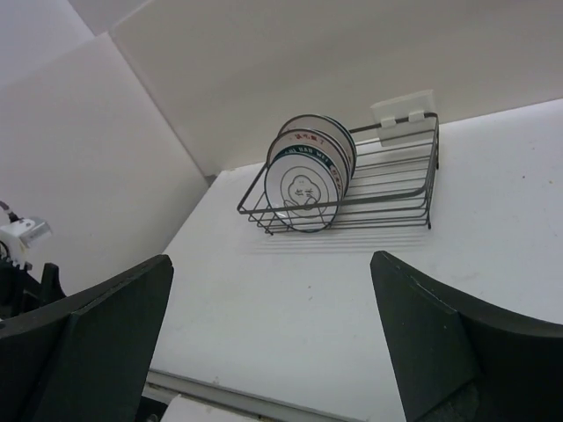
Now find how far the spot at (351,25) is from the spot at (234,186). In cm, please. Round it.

57 centimeters.

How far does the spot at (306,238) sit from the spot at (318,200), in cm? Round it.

9 centimeters.

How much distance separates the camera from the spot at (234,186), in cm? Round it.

111 centimeters.

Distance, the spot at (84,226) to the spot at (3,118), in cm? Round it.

30 centimeters.

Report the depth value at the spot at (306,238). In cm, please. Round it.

77 centimeters.

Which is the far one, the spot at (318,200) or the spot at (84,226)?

The spot at (84,226).

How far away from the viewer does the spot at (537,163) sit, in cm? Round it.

63 centimeters.

